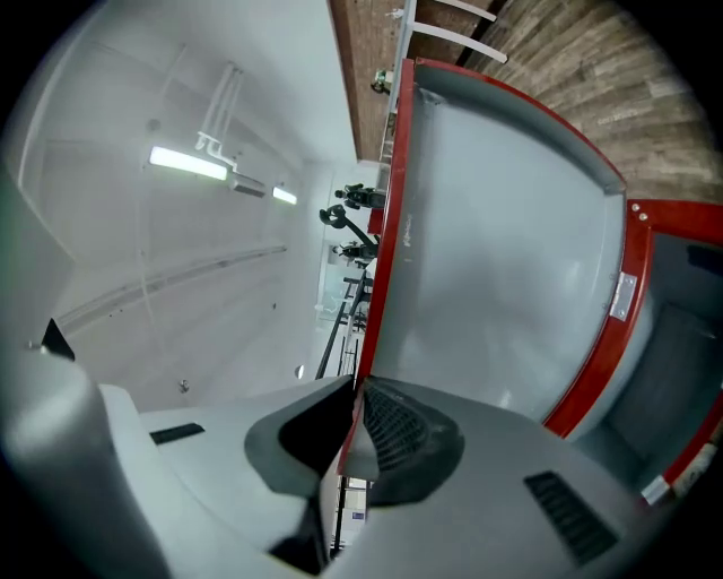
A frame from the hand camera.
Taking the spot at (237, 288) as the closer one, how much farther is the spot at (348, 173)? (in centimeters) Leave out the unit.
105
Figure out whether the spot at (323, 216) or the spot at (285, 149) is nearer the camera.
spot at (323, 216)
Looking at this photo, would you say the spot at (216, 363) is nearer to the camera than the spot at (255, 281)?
Yep.
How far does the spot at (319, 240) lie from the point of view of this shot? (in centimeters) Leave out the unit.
526
